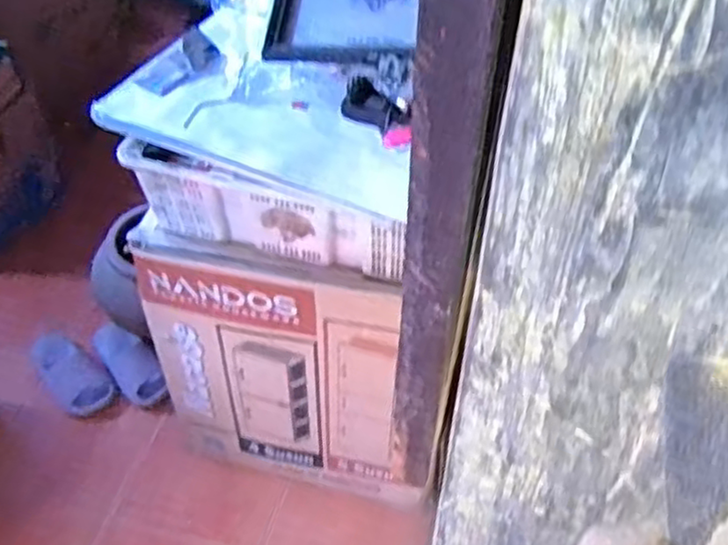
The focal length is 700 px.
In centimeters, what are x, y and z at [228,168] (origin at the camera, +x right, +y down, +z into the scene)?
(-18.0, -13.8, 92.4)

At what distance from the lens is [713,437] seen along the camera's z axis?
21.8 cm

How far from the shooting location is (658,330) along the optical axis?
0.21 m

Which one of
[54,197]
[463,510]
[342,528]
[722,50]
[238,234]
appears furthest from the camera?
[54,197]

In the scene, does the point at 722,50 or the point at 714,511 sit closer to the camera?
the point at 722,50

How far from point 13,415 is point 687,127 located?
160.3 cm

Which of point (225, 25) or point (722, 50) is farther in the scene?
point (225, 25)

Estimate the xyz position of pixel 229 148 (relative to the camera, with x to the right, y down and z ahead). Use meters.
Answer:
(-0.175, -0.162, 0.914)

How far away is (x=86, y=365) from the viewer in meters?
1.52

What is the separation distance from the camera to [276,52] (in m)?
1.01

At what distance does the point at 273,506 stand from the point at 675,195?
125.0 cm

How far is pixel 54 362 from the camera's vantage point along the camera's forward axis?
152.0 cm

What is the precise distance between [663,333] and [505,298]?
49 mm

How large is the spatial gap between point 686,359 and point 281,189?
715 millimetres

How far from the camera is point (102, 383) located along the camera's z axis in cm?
152.0

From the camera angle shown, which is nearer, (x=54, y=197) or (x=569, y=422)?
(x=569, y=422)

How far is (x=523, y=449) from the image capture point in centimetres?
27.5

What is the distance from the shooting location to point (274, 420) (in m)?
1.23

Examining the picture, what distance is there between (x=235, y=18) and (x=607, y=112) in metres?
1.03

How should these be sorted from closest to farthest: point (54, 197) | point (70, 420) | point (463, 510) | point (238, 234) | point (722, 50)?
point (722, 50)
point (463, 510)
point (238, 234)
point (70, 420)
point (54, 197)

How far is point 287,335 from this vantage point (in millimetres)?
1059

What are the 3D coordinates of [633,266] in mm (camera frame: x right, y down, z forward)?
(77, -2, 200)

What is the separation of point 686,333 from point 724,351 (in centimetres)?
1.4
